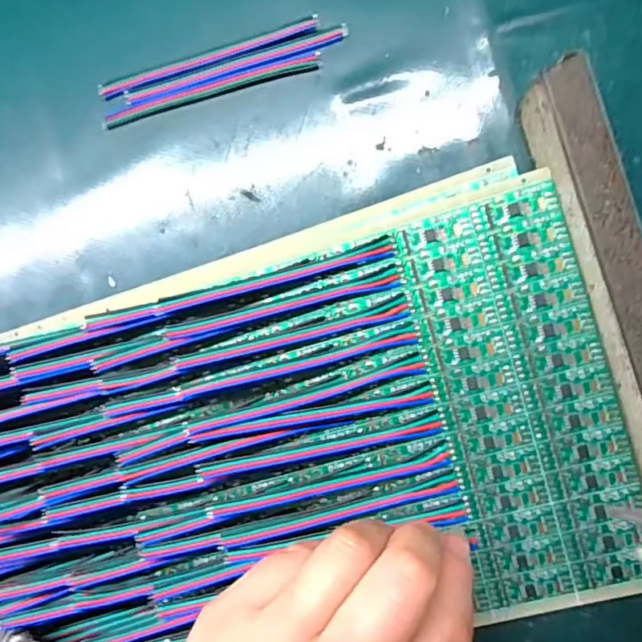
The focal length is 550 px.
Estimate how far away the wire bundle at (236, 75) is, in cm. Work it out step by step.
Opposite edges: (105, 114), (348, 34)
Physical size ≈ 11.0 cm
Size in the image = sqrt((348 - 105)^2 + (114 - 34)^2) = 256 px
Depth = focal length * physical size / size in the image = 550 * 11.0 / 256 = 23.6 cm
